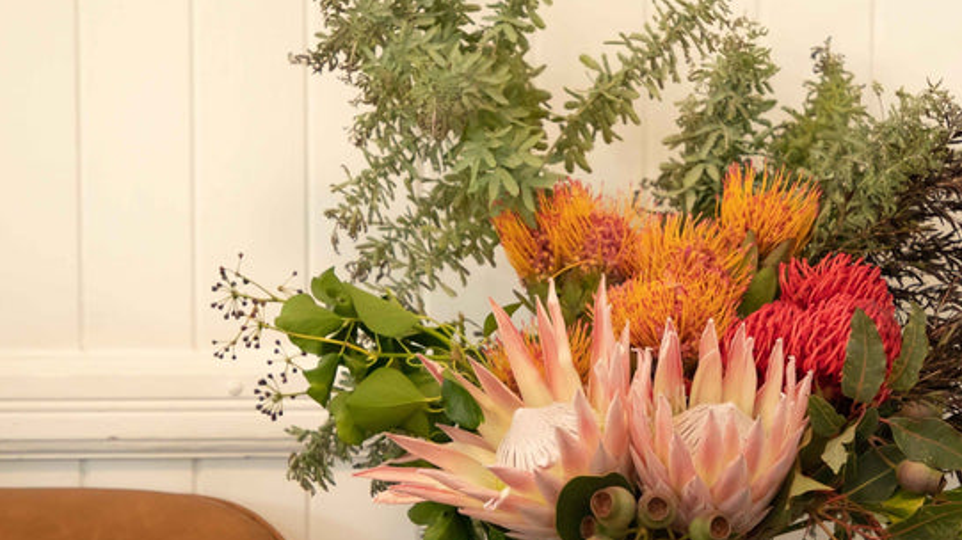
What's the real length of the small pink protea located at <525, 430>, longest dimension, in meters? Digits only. 0.2
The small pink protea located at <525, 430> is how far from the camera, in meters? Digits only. 1.6
